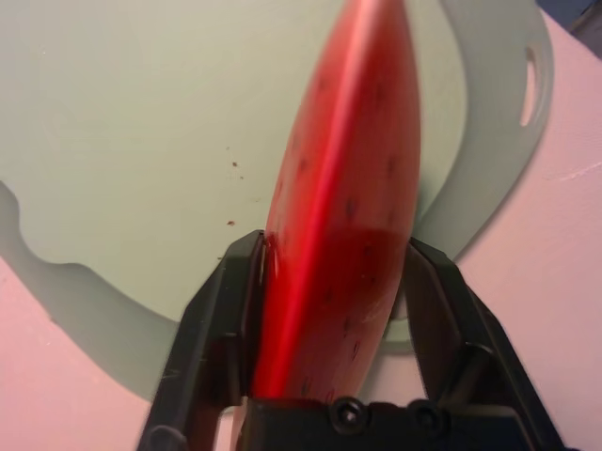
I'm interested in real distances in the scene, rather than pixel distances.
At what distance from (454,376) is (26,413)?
191 mm

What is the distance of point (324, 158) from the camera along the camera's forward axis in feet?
0.25

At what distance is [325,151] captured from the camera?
0.08m

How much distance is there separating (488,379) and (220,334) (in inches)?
2.29

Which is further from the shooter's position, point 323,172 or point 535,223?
point 535,223

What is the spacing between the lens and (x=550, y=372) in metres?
0.13

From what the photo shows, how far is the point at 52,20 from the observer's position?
16.6 cm

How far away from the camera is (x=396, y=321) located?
0.472 ft

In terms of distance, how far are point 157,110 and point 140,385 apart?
0.12m

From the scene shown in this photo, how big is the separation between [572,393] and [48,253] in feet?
0.72

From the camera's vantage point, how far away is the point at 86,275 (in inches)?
6.50

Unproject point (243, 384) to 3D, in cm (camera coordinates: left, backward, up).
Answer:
(1.3, -8.6, -3.7)

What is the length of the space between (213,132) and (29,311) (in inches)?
4.76

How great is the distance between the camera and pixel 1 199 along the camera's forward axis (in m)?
0.17

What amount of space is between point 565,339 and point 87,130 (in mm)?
210

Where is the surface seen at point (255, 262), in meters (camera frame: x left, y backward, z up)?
(0.012, -0.102, -0.010)

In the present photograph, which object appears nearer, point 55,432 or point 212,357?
point 212,357

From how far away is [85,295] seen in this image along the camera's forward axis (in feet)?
0.54

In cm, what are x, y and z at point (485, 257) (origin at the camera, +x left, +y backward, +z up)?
(-6.9, -13.8, -1.1)

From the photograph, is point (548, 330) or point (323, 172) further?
point (548, 330)

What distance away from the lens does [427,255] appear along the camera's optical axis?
10.9cm
